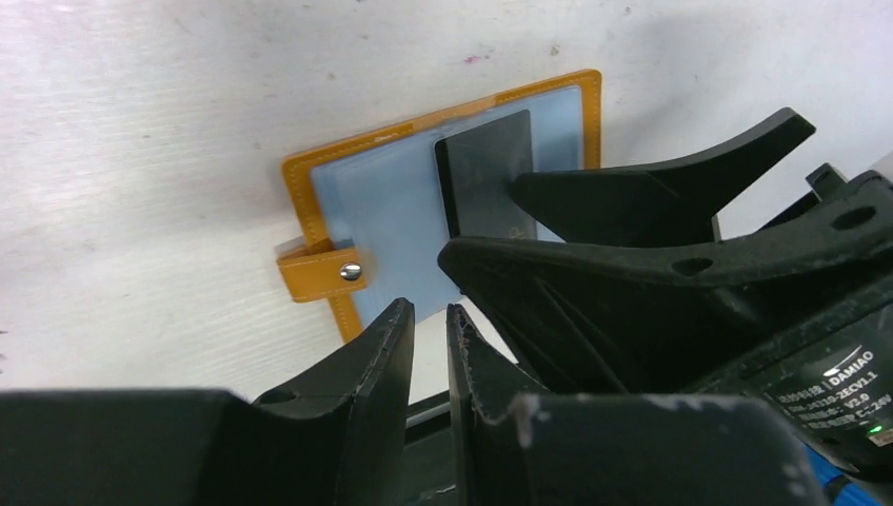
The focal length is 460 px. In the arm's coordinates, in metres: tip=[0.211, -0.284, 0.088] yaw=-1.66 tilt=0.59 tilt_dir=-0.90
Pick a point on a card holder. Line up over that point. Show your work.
Card holder: at (366, 185)
Going straight down, the gripper lands at: (362, 223)
Offset right in the picture ≈ 0.004 m
Offset up in the picture ≈ 0.018 m
Picture right, in the arm's axes = (cos(yaw), sin(yaw)) = (cos(-1.66), sin(-1.66)) = (-0.089, -0.996)
Picture up, in the arm's axes = (-sin(yaw), cos(yaw)) = (0.996, -0.089)
Move = offset right * picture right + offset up * picture up = 0.004 * (-0.089, -0.996) + 0.018 * (0.996, -0.089) = (0.018, -0.006) m
Target = tip + move = (0.211, -0.284) + (0.018, -0.006) = (0.229, -0.290) m
Length of the move = sqrt(0.018^2 + (-0.006)^2) = 0.019 m
Lined up before the move (within 0.02 m)? 0.019 < 0.02, so yes
